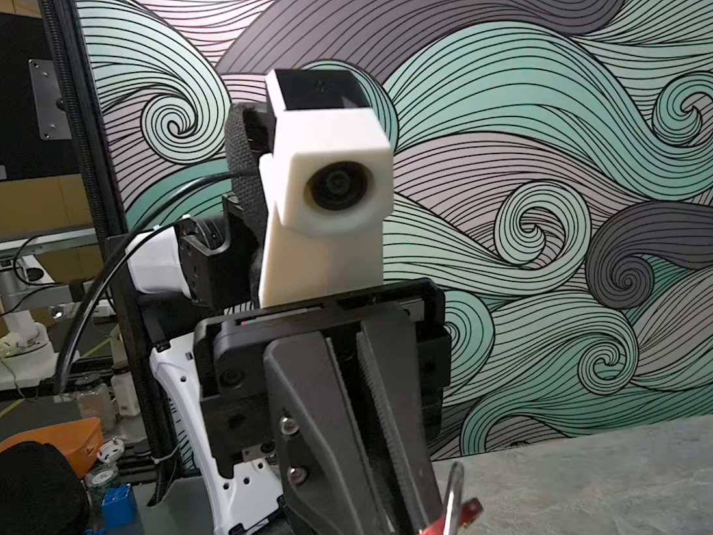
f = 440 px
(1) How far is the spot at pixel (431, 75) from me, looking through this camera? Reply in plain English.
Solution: The z-distance from the camera to the spot at pixel (431, 75) is 64.3 centimetres.
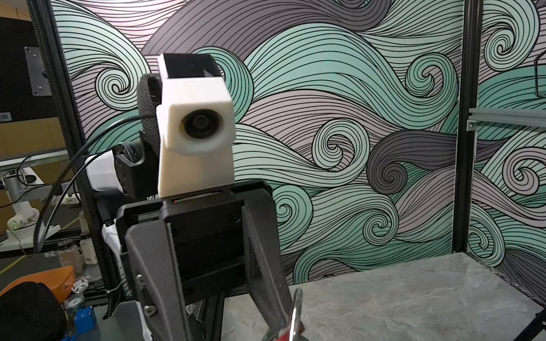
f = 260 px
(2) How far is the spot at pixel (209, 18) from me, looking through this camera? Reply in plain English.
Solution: The z-distance from the camera to the spot at pixel (209, 18) is 60.4 centimetres.
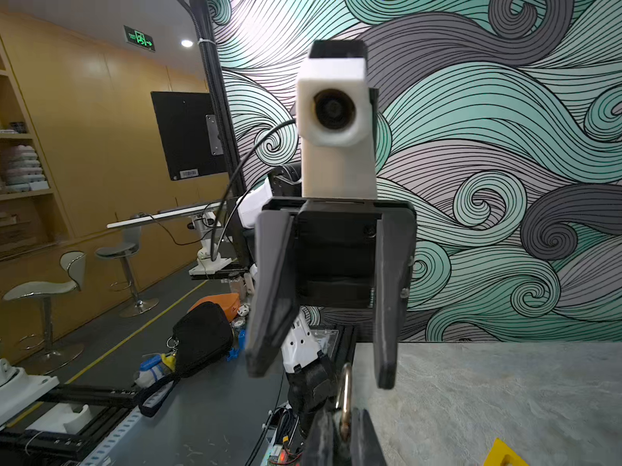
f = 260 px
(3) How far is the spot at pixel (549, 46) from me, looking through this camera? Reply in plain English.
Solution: The z-distance from the camera to the spot at pixel (549, 46) is 49.0 centimetres.
